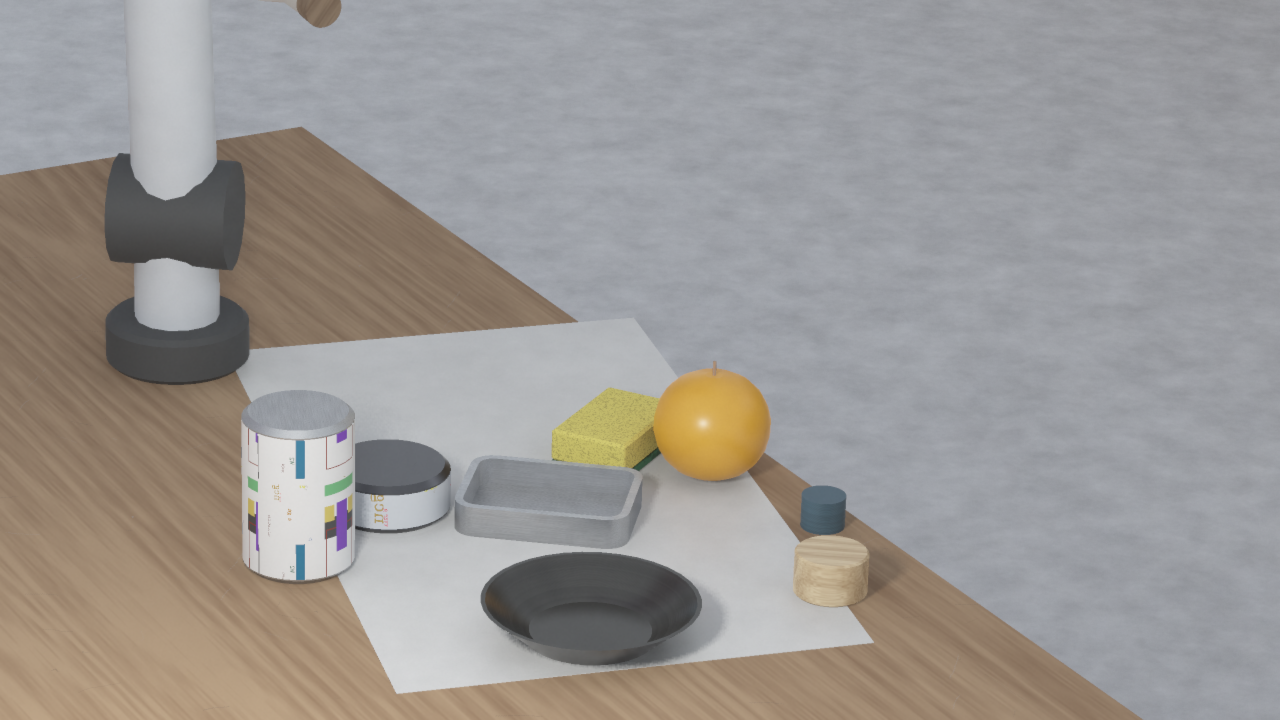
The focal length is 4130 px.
camera-to-cylinder at (823,510) distance (m)	2.8
the sponge at (609,431) distance from lens (m)	2.9
